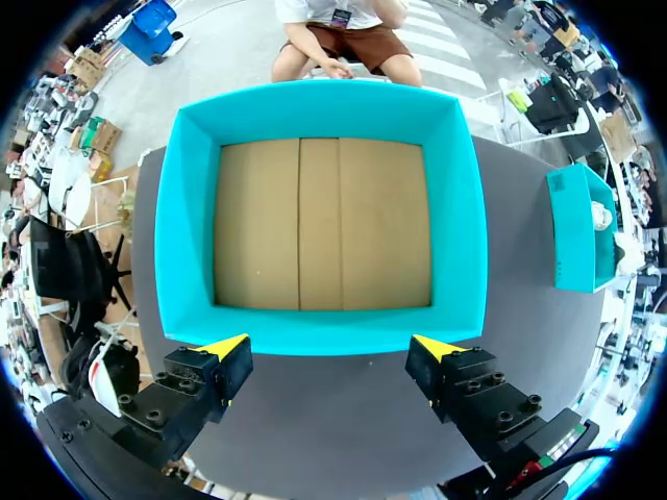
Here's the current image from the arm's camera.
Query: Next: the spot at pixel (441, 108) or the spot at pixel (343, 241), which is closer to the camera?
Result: Of the spot at pixel (343, 241) and the spot at pixel (441, 108), the one nearer the lens is the spot at pixel (441, 108).
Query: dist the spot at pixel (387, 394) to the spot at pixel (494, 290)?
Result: The Euclidean distance from the spot at pixel (387, 394) to the spot at pixel (494, 290) measures 286 mm.
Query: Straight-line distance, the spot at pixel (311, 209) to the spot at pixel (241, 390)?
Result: The spot at pixel (311, 209) and the spot at pixel (241, 390) sit about 353 mm from each other.
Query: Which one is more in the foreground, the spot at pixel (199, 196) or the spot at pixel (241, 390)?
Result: Of the spot at pixel (199, 196) and the spot at pixel (241, 390), the lower depth value goes to the spot at pixel (199, 196).
